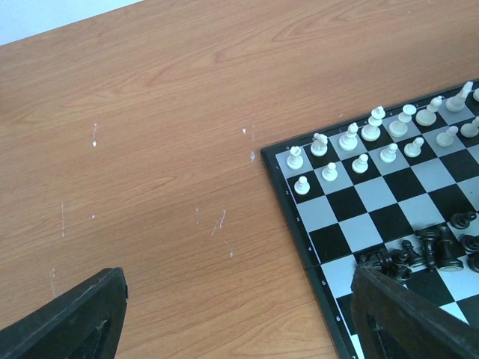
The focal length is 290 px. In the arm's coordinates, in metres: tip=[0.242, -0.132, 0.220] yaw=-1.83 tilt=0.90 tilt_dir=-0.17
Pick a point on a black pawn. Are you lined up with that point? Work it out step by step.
Black pawn: pixel (415, 261)
Going straight down, the gripper lands at: (265, 312)
Offset right in the picture ≈ 0.134 m
Offset up in the picture ≈ 0.038 m
Picture right, in the arm's axes = (cos(yaw), sin(yaw)) = (cos(-1.83), sin(-1.83)) = (-0.256, -0.967)
Picture up, in the arm's axes = (-sin(yaw), cos(yaw)) = (0.967, -0.256)
Move = offset right × picture right + offset up × picture up = 0.134 × (-0.256, -0.967) + 0.038 × (0.967, -0.256) = (0.002, -0.139) m
New position = tip + move = (0.242, -0.132) + (0.002, -0.139) = (0.244, -0.271) m
Distance to move = √(0.002² + (-0.139)²) = 0.139 m
Lined up (within 0.02 m)? 0.139 ≥ 0.02, so no
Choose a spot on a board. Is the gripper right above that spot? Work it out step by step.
Board: pixel (356, 215)
Going straight down, the gripper lands at: (265, 312)
Offset right in the picture ≈ 0.095 m
Offset up in the picture ≈ 0.086 m
Picture right, in the arm's axes = (cos(yaw), sin(yaw)) = (cos(-1.83), sin(-1.83)) = (-0.256, -0.967)
Picture up, in the arm's axes = (-sin(yaw), cos(yaw)) = (0.967, -0.256)
Move = offset right × picture right + offset up × picture up = 0.095 × (-0.256, -0.967) + 0.086 × (0.967, -0.256) = (0.059, -0.114) m
New position = tip + move = (0.242, -0.132) + (0.059, -0.114) = (0.301, -0.246) m
Distance to move = √(0.059² + (-0.114)²) = 0.128 m
Lined up (within 0.02 m)? 0.128 ≥ 0.02, so no
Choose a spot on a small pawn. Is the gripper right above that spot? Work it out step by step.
Small pawn: pixel (412, 149)
Going straight down, the gripper lands at: (265, 312)
Offset right in the picture ≈ 0.161 m
Offset up in the picture ≈ 0.152 m
Picture right, in the arm's axes = (cos(yaw), sin(yaw)) = (cos(-1.83), sin(-1.83)) = (-0.256, -0.967)
Picture up, in the arm's axes = (-sin(yaw), cos(yaw)) = (0.967, -0.256)
Move = offset right × picture right + offset up × picture up = 0.161 × (-0.256, -0.967) + 0.152 × (0.967, -0.256) = (0.106, -0.195) m
New position = tip + move = (0.242, -0.132) + (0.106, -0.195) = (0.348, -0.327) m
Distance to move = √(0.106² + (-0.195)²) = 0.222 m
Lined up (within 0.02 m)? 0.222 ≥ 0.02, so no
